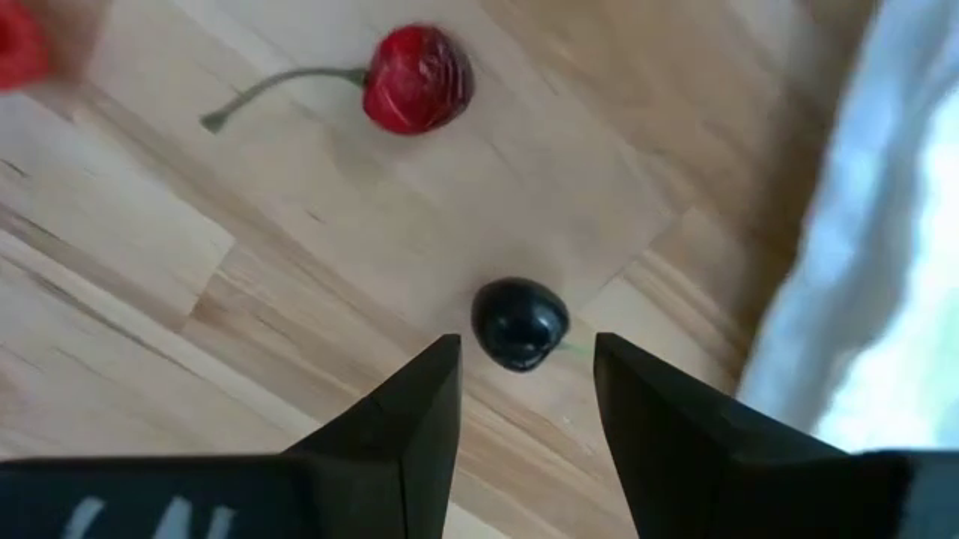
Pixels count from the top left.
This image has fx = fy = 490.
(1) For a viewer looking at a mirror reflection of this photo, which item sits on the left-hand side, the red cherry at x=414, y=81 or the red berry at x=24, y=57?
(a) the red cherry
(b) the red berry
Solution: a
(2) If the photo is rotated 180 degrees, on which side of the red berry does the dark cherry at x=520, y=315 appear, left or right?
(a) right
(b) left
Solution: b
